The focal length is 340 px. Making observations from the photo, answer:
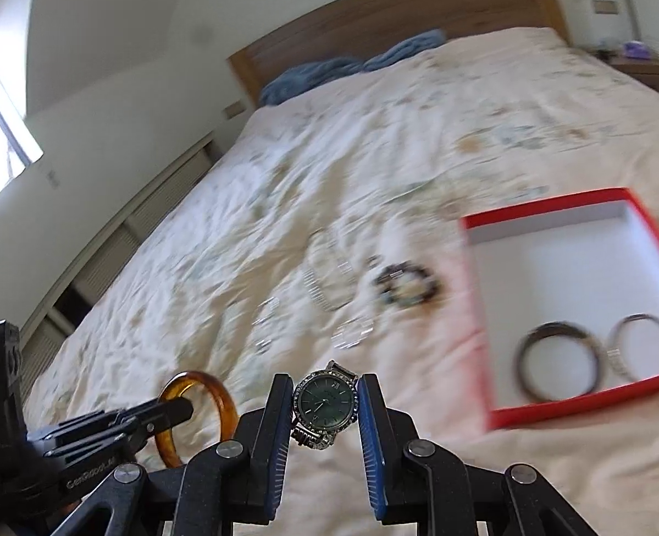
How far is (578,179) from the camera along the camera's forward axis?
0.337 meters

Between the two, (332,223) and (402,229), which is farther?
(332,223)

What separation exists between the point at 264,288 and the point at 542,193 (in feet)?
1.295

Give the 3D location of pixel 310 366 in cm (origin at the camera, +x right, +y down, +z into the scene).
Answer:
(-2.0, 10.3, 34.7)

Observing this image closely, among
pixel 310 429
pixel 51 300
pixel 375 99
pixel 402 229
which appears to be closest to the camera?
pixel 310 429

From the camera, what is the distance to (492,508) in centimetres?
5.7

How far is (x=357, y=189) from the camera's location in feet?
1.920

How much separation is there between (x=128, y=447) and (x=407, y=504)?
0.488 feet

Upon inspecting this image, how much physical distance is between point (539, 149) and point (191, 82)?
7.293 ft

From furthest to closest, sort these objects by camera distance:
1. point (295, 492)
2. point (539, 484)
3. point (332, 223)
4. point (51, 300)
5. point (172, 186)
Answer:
point (172, 186) > point (51, 300) > point (332, 223) > point (295, 492) > point (539, 484)

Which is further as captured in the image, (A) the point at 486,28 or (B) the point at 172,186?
(B) the point at 172,186

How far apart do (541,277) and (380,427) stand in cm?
27.1

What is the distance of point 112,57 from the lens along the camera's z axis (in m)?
1.439

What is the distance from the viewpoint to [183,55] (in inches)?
70.20

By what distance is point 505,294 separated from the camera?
0.288 metres

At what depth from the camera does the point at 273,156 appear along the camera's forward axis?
1040 millimetres

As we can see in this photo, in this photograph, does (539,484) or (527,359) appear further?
(527,359)

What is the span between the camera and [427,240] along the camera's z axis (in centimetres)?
39.1

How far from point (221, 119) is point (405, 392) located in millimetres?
2293

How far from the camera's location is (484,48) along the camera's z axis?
103.5 centimetres

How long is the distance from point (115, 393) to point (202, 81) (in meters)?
2.114

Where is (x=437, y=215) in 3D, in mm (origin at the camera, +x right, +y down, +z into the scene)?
(139, -68, 420)

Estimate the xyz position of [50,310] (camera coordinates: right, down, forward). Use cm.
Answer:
(-124.4, 15.6, 112.9)
